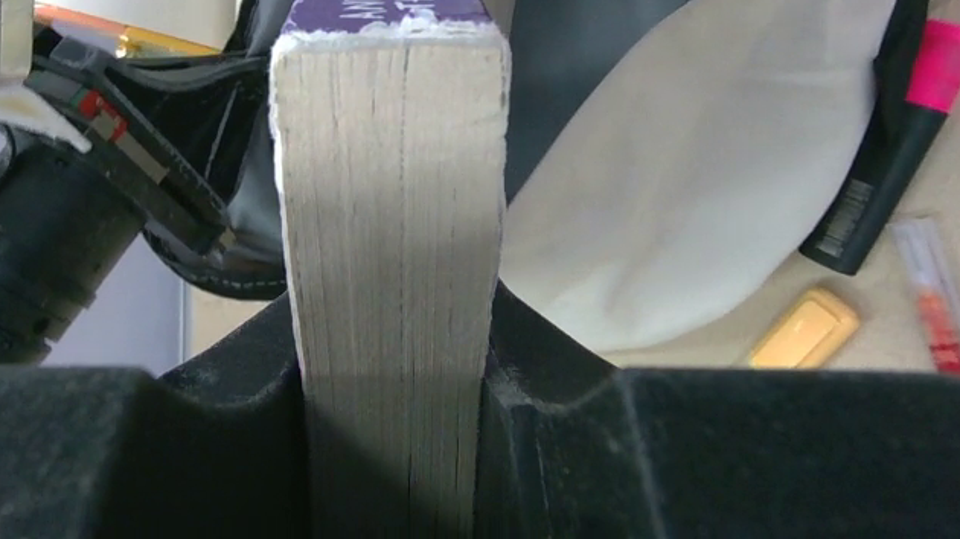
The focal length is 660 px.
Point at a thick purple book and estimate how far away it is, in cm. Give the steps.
Position in the image: (389, 191)
Opposite edges: (281, 201), (505, 201)
Size in pixels = 505 - 281 = 224 px
Physical size: about 2.2 cm
Distance = focal length * physical size / size in pixels = 660 * 2.2 / 224 = 6.5 cm
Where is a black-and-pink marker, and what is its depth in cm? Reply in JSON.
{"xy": [892, 159], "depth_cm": 26.0}
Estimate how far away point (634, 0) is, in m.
0.34
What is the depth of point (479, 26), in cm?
6.2
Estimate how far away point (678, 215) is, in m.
0.28
